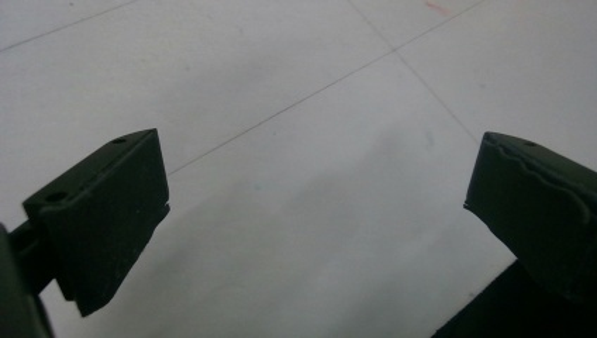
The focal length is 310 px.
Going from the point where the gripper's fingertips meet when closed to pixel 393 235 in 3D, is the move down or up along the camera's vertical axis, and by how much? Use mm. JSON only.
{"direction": "down", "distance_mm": 31}

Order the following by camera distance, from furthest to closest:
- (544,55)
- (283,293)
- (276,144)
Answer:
(544,55), (276,144), (283,293)

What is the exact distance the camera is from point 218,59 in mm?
144

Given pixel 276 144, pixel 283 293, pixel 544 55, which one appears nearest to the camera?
pixel 283 293

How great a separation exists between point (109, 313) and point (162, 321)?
0.019m

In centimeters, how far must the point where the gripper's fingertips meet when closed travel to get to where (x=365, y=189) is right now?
3.3

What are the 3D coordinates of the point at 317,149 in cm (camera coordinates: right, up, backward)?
(0.8, 0.8, -13.1)

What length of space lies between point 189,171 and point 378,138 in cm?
8.2

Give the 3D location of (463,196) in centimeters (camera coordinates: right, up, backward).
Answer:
(7.0, -1.2, -13.0)

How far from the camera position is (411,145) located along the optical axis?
13.6 centimetres

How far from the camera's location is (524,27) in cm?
16.7

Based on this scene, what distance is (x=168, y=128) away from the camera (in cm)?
12.9

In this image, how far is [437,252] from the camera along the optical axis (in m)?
0.120

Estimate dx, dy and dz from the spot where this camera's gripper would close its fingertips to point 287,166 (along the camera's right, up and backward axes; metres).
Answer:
(-0.009, -0.004, -0.020)

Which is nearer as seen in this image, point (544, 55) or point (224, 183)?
point (224, 183)

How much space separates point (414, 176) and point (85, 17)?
172 millimetres

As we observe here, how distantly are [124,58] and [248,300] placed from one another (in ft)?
0.395

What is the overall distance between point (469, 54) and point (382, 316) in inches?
5.33

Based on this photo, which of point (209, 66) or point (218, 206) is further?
point (209, 66)

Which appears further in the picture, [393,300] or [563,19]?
[563,19]

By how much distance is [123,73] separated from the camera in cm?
13.7

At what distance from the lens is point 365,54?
152mm

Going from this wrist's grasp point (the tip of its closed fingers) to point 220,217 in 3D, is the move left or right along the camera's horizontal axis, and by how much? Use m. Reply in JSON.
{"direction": "left", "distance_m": 0.035}

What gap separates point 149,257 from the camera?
0.365 feet

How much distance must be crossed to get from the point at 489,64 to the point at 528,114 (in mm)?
32

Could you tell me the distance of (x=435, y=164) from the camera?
134 mm

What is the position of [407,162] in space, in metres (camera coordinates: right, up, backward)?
(0.047, 0.003, -0.133)
